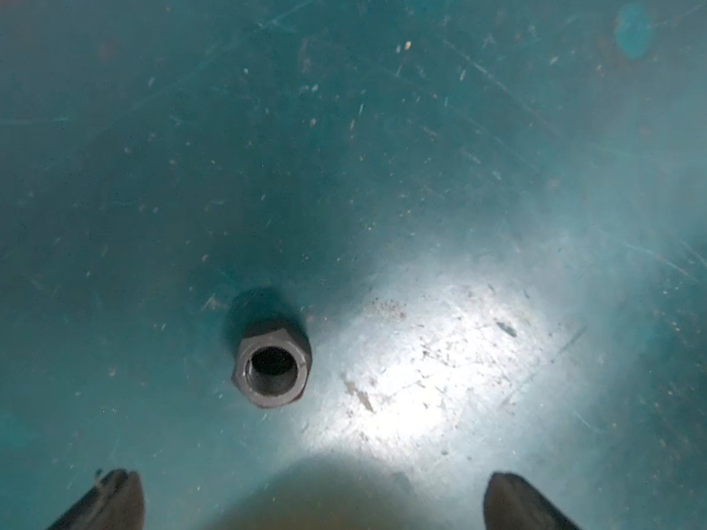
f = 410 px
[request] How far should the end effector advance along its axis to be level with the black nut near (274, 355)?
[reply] ~4.5 cm.
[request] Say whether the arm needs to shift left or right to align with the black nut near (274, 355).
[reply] Left.
